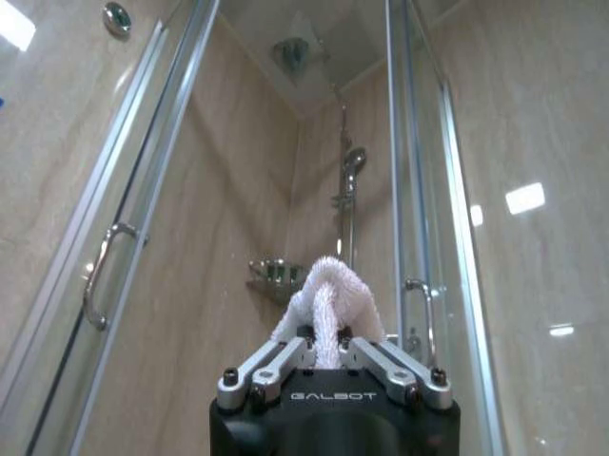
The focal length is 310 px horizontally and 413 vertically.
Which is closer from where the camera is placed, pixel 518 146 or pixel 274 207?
pixel 518 146

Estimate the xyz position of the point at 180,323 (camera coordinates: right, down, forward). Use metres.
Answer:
(-0.458, 0.237, 1.091)

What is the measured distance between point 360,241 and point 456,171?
430 millimetres

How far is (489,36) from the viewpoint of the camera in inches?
48.15

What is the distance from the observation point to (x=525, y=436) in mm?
747

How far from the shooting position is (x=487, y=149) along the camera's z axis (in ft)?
3.517

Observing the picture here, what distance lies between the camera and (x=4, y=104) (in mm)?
836

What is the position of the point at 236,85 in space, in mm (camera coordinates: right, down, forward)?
(-377, -573, 1587)

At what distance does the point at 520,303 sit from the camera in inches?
33.45

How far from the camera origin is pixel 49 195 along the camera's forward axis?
869mm

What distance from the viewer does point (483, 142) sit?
1.090m

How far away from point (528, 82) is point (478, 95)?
159 mm

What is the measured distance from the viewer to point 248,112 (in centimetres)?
162.4

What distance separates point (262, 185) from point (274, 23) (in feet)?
2.060

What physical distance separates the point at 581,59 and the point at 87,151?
1.568 m

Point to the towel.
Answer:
(328,294)

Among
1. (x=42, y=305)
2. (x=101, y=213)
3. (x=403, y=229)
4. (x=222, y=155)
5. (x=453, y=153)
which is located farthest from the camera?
(x=222, y=155)
